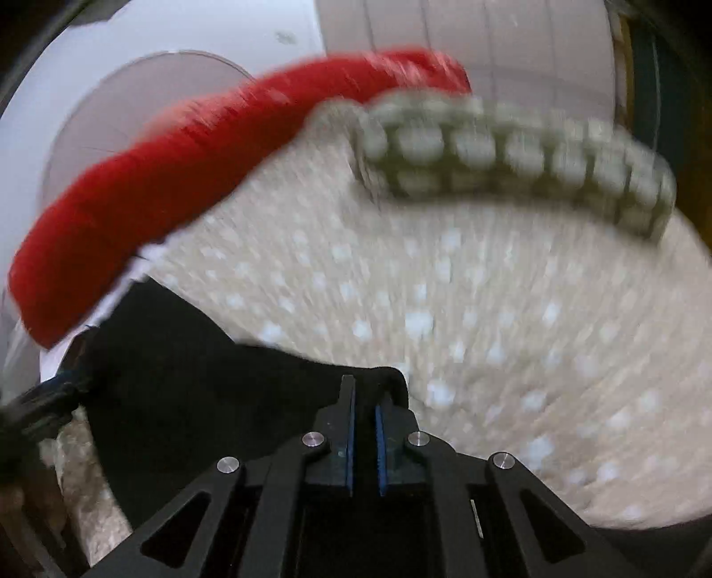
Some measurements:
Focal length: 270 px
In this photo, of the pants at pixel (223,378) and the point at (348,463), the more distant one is the pants at pixel (223,378).
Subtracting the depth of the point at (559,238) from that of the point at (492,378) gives -7 centimetres.
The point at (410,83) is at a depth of 52 centimetres.
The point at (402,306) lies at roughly 17 centimetres from the camera.
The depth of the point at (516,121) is 18 centimetres.
